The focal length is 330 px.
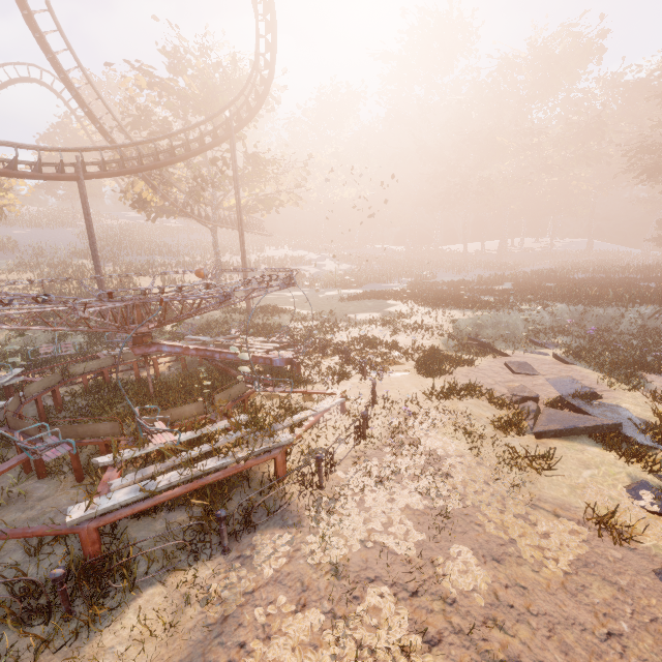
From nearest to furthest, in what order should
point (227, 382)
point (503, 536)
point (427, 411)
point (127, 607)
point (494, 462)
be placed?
1. point (127, 607)
2. point (503, 536)
3. point (494, 462)
4. point (427, 411)
5. point (227, 382)

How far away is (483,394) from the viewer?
1008 cm

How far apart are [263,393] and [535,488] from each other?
791 cm

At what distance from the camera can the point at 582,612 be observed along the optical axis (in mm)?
4426

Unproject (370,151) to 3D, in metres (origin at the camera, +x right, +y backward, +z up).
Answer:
(7.47, -62.09, 33.67)

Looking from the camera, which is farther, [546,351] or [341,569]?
[546,351]

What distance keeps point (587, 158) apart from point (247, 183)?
171 ft

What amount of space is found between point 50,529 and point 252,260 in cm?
4666

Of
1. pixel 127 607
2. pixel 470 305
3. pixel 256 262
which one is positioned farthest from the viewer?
pixel 256 262

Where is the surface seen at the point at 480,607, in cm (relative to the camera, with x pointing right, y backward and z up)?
(191, -423, -354)

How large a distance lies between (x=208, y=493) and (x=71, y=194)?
230 feet

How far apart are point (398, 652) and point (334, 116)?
65.2m

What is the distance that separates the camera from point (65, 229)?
53.5m

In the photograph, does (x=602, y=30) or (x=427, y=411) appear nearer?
(x=427, y=411)

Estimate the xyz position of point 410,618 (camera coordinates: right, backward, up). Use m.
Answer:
(0.99, -4.14, -3.59)

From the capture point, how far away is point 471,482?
650 centimetres

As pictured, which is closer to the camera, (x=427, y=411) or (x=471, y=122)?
(x=427, y=411)

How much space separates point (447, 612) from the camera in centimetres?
418

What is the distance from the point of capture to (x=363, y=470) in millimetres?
6824

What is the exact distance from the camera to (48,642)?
402cm

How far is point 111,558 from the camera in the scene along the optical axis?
4.77 meters

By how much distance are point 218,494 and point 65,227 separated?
216ft

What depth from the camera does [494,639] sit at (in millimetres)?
3893
